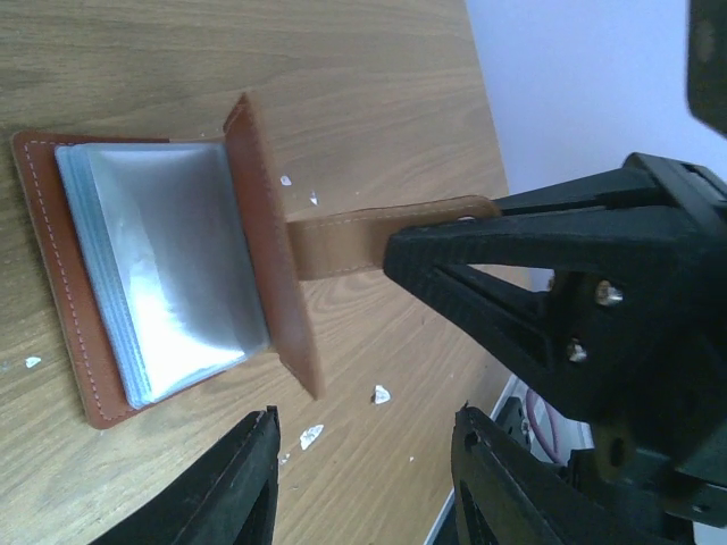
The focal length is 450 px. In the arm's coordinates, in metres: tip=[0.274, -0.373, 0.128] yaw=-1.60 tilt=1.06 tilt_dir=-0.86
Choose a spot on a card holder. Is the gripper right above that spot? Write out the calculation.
Card holder: at (336, 244)
Going straight down, the gripper lands at: (126, 408)
Gap right in the picture ~ 0.023 m
Gap up in the picture ~ 0.053 m
Picture right, in the arm's axes = (cos(yaw), sin(yaw)) = (cos(-1.60), sin(-1.60)) = (-0.029, -1.000)
Picture up, in the arm's axes = (-sin(yaw), cos(yaw)) = (1.000, -0.029)
Move = gap right * picture right + gap up * picture up = 0.023 * (-0.029, -1.000) + 0.053 * (1.000, -0.029) = (0.052, -0.025) m
Target = tip + move = (0.274, -0.373) + (0.052, -0.025) = (0.326, -0.398) m
Distance to move = sqrt(0.052**2 + (-0.025)**2) = 0.058 m
Lined up (within 0.02 m)? 0.058 >= 0.02, so no
